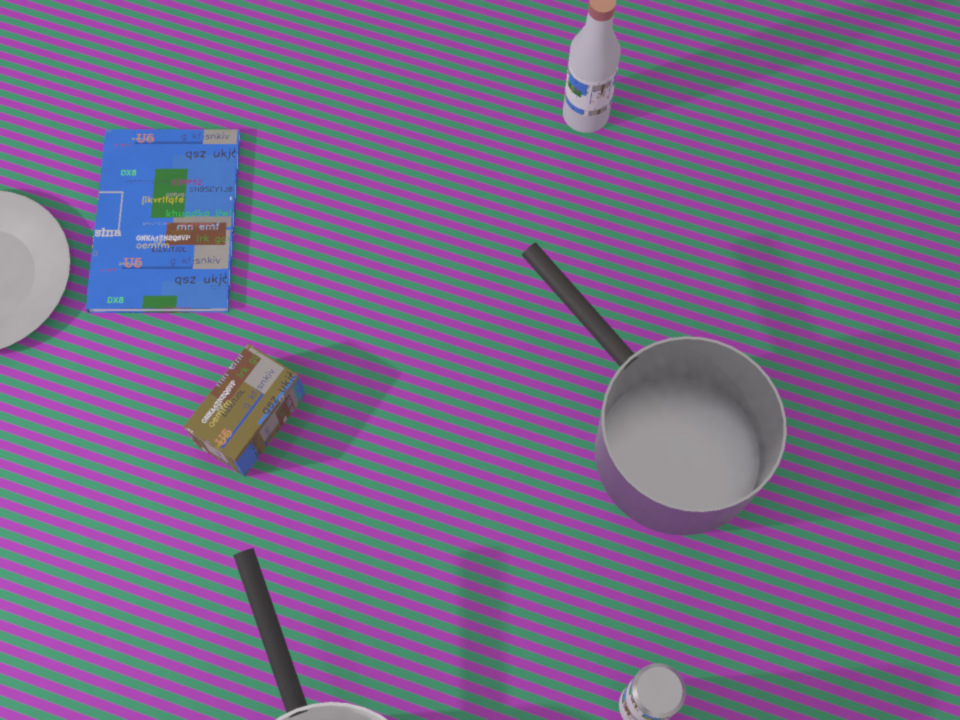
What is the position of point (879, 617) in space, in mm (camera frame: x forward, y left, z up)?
(1454, -443, -286)

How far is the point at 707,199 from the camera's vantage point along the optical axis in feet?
5.396

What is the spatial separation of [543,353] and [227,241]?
41.1 centimetres

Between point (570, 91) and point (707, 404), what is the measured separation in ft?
1.382

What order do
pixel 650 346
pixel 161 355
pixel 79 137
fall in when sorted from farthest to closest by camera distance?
1. pixel 79 137
2. pixel 161 355
3. pixel 650 346

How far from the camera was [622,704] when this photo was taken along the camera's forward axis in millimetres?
1380

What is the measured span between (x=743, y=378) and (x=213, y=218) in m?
0.670

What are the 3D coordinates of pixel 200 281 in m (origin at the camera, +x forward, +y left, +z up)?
(1.585, 0.338, 0.095)

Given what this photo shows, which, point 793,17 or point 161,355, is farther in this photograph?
point 793,17

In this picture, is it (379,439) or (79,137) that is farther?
(79,137)

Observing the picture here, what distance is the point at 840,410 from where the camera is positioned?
5.061 ft

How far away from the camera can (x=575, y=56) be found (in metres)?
1.551

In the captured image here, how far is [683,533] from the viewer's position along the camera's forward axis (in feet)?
4.846

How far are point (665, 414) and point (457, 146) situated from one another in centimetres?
43.8

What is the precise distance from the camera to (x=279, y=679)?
1.308 m

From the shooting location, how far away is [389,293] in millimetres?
1594

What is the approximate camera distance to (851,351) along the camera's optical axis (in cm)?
157.0
